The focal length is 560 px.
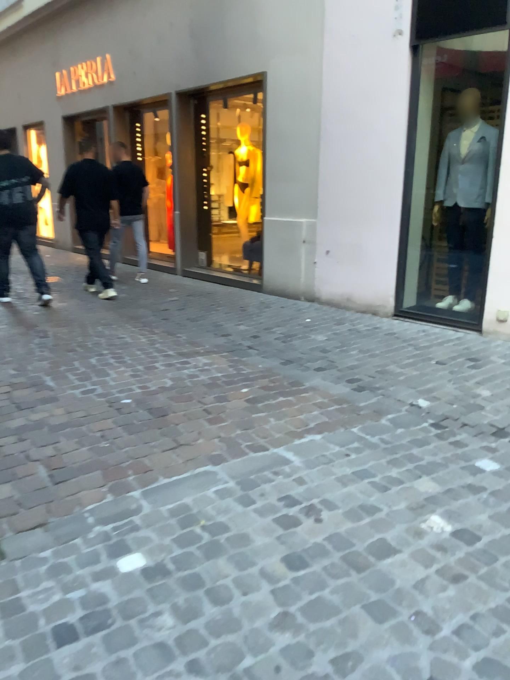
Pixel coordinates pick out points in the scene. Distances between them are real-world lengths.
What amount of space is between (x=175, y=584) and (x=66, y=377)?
7.03 feet

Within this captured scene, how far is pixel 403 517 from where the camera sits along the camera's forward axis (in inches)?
82.8

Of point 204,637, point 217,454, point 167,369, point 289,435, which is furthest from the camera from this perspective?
point 167,369

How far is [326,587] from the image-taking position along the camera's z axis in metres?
1.73

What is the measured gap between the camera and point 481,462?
2.55 m

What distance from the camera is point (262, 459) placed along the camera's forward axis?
8.30 feet

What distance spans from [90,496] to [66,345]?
2.32 metres

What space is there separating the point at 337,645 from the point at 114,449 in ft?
4.76

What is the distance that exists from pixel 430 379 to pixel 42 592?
2.67 m

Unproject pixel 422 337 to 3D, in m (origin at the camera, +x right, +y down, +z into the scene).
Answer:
(1.39, 0.04, 4.64)

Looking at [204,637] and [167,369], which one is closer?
[204,637]

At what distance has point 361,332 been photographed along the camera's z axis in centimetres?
479

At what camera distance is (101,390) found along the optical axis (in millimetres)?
3357

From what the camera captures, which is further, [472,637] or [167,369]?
[167,369]

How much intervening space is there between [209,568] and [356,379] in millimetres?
2031

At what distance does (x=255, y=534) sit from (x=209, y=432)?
2.84 ft

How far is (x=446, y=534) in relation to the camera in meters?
2.01

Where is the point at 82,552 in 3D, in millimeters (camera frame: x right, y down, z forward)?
(-580, 743, 1899)

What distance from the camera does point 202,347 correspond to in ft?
14.1

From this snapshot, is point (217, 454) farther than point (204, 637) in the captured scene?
Yes

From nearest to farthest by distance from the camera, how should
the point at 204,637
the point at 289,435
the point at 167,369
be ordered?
the point at 204,637, the point at 289,435, the point at 167,369

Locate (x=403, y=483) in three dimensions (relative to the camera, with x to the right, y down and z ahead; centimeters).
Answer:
(63, 63, 235)

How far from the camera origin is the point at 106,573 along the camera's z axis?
70.7 inches
